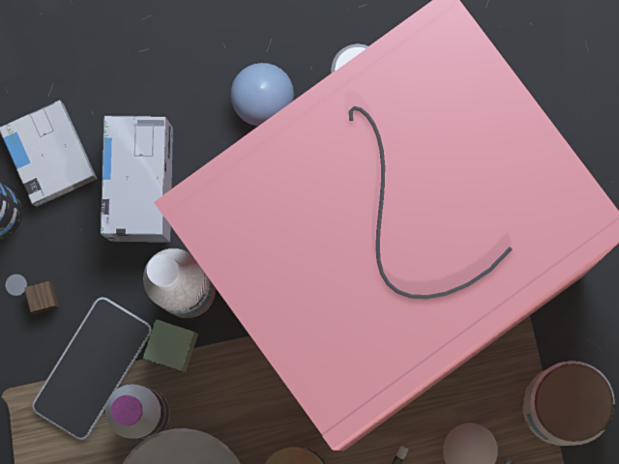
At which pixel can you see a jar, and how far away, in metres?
(569, 404), 1.959 metres

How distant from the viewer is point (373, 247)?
5.604 ft

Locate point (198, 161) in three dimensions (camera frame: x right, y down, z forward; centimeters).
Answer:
(-11.8, -7.5, 215.3)

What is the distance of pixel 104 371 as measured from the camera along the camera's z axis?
212.3cm

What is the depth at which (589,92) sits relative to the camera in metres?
2.144

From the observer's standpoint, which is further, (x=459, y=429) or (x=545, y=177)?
(x=459, y=429)

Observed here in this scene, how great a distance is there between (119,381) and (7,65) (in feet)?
1.194

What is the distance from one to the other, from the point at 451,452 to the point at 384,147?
46.1 centimetres

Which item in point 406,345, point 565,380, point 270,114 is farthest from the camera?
point 270,114

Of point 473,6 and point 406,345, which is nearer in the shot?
point 406,345

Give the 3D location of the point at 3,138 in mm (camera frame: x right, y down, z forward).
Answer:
(-325, -99, 2137)

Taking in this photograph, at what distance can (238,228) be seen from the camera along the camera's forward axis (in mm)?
1715

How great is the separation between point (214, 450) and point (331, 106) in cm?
51.2

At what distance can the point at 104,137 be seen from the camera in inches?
82.01

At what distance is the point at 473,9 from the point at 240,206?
54.6 centimetres

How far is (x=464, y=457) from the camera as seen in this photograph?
205.2cm

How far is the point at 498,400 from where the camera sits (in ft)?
6.927

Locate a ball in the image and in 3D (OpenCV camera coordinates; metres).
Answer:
(260,93), at (-0.051, -0.144, 2.091)

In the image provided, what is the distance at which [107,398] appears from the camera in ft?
6.955
